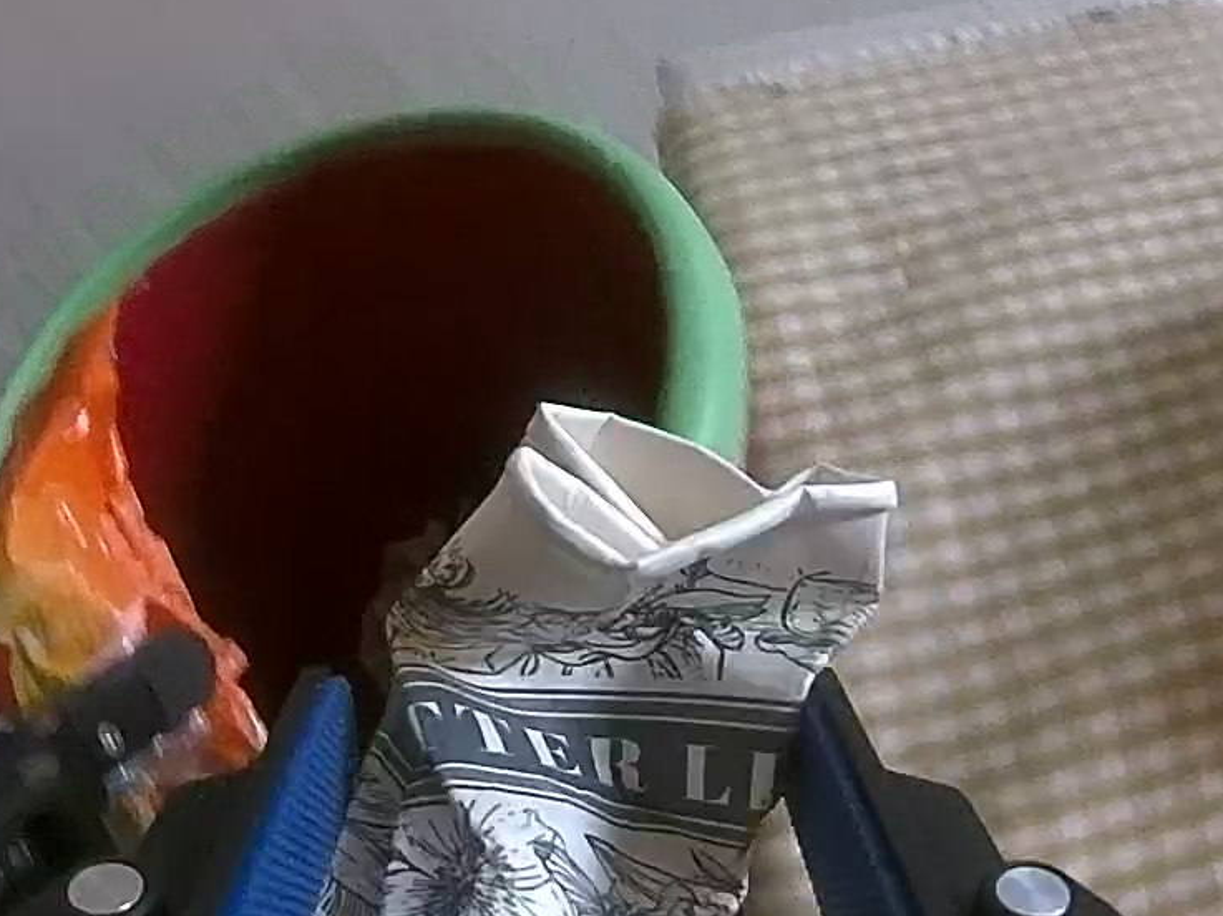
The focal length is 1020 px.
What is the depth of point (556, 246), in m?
0.314
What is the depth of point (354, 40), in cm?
45.7
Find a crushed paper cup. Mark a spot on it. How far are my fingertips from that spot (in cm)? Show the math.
Where the fingertips would meet: at (568, 727), depth: about 12.9 cm
Crushed paper cup: at (611, 648), depth: about 11.2 cm
Ahead = object depth - fingertip depth = 11.2 - 12.9 = -1.7 cm
Right of the fingertips: about 0.5 cm
Down from the fingertips: about -1.4 cm
Distance = sqrt(ahead^2 + right^2 + down^2) = sqrt((-1.7)^2 + 0.5^2 + (-1.4)^2) = 2.3 cm
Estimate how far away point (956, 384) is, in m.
0.246
